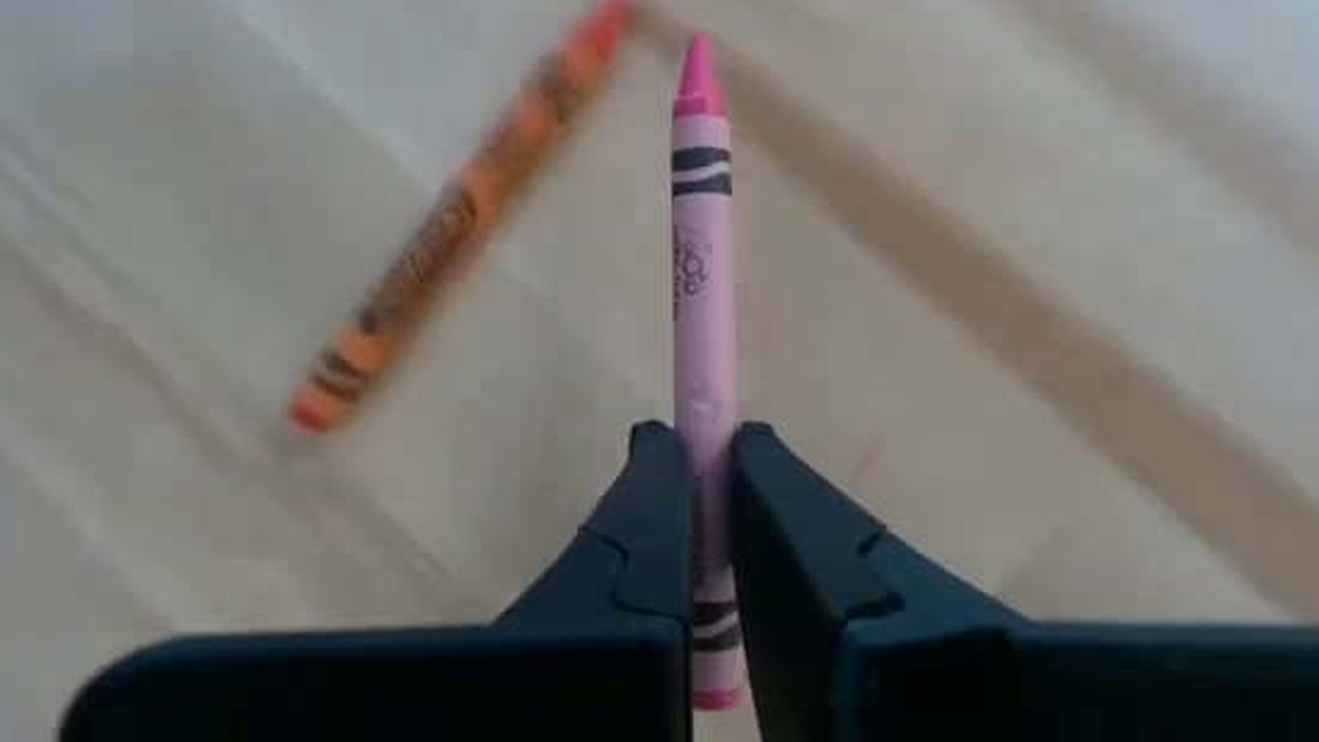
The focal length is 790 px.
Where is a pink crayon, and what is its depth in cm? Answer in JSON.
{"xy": [694, 259], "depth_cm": 10.5}
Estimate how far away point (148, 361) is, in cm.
13.9
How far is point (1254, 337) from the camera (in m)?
0.121
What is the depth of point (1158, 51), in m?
0.123
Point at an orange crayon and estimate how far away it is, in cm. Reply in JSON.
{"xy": [455, 211], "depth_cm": 13.2}
